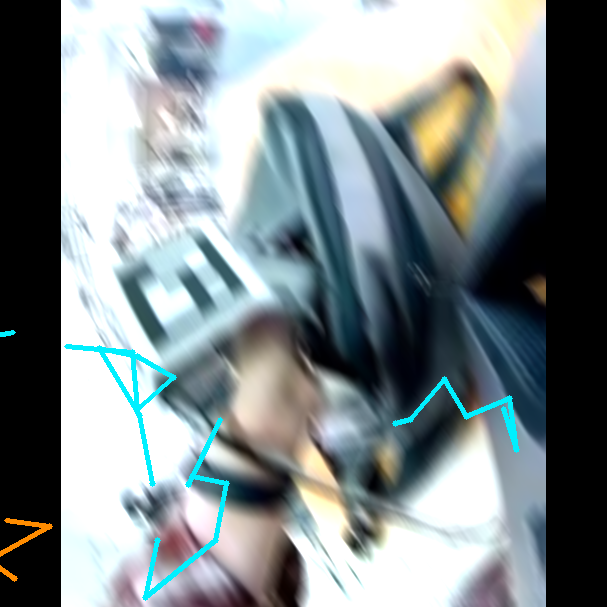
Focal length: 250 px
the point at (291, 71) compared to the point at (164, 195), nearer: The point at (291, 71)
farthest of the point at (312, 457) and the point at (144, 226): The point at (144, 226)
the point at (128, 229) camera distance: 2.70 m
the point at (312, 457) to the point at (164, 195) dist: 3.27 m
